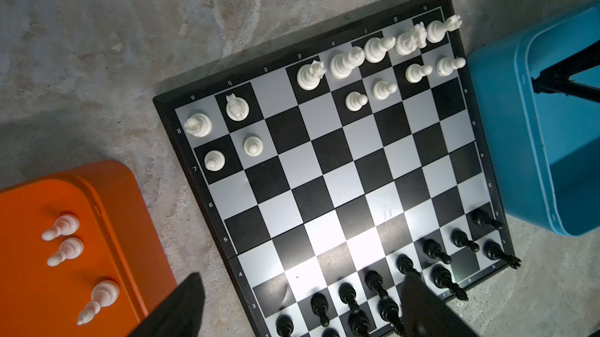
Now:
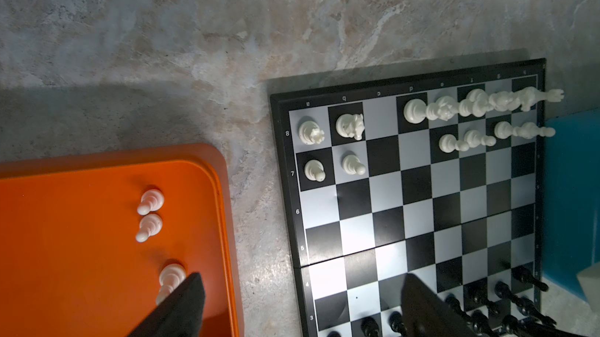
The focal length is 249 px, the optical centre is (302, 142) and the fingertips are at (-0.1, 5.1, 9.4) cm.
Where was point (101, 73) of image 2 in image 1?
out of view
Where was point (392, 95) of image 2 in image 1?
[281, 67]
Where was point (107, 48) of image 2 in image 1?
out of view
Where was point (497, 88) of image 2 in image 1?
[397, 32]
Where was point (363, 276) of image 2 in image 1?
[298, 255]
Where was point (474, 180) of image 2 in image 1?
[397, 132]
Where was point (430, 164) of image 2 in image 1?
[342, 126]
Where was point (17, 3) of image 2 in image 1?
out of view
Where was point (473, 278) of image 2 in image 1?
[424, 233]
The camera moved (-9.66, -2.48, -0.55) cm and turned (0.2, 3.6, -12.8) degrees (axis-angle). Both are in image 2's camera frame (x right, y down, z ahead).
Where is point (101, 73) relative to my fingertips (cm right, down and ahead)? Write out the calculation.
Match in image 1: out of view, so can't triangulate
Depth ≈ 18.5 cm
Right of the camera ≈ -14.9 cm
Down from the camera ≈ -4.9 cm
From the fingertips = (right, down, depth) − fingertips = (-14.9, -4.9, 18.5) − (-0.1, 5.1, 9.4) = (-14.8, -10.0, 9.1) cm
Between the fingers? no
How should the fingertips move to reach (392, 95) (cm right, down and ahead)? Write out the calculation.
Match in image 1: (281, 67)
Lens distortion: small
Corrected for the turn = (281, 67) rotated by (-0.2, -3.6, 12.8) degrees = (282, 63)
Shift in x = 282 − 392 = -110 px
Pixels from centre = 282 − 302 = -20 px
Depth = (focal length × move right − pixels from centre × move ahead) / shift = (249 × (-9.66) − (-20) × (-0.55)) / (-110) = (-2405.34 − 11) / (-110) = -2416.34 / (-110) = 22.0 cm
Right of the camera ≈ 8.0 cm
Down from the camera ≈ -3.9 cm
From the fingertips = (right, down, depth) − fingertips = (8.0, -3.9, 22.0) − (-0.1, 5.1, 9.4) = (8.1, -9.0, 12.6) cm
Between the fingers? no
